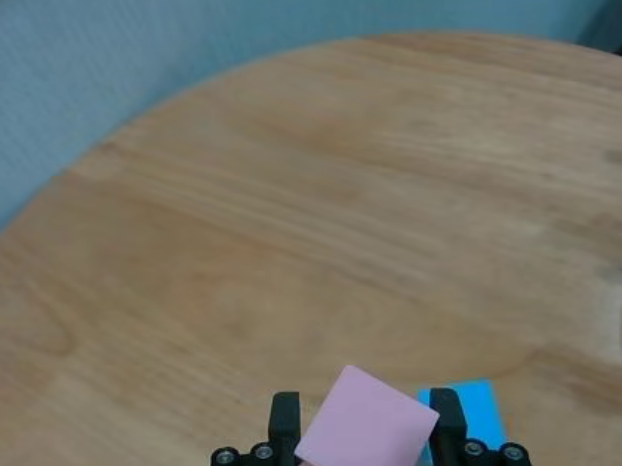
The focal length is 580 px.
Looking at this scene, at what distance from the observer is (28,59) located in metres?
0.377

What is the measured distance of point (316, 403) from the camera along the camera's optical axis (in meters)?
0.301

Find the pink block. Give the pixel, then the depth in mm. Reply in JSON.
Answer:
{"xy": [365, 435], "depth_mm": 156}

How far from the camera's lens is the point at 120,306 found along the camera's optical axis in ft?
1.169

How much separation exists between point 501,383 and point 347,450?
162mm

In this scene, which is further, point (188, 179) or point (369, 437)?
point (188, 179)

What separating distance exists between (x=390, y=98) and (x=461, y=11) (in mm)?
404

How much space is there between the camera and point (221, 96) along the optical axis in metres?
0.447

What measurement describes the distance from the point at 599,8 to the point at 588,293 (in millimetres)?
1024

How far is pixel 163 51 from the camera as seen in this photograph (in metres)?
0.448

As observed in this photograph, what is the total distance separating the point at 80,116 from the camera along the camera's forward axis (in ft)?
1.391

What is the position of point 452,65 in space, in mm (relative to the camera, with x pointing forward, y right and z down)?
(421, 103, -121)

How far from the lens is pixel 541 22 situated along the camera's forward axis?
3.117ft

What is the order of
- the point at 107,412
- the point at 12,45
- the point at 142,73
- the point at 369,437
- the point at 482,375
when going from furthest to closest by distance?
the point at 142,73 > the point at 12,45 > the point at 107,412 > the point at 482,375 > the point at 369,437

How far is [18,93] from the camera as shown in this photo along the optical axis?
0.383 meters

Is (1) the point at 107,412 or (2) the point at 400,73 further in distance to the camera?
(2) the point at 400,73

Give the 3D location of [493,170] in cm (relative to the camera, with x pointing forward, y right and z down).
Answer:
(36.3, 11.5, -3.9)

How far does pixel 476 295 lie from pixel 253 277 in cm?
13.0
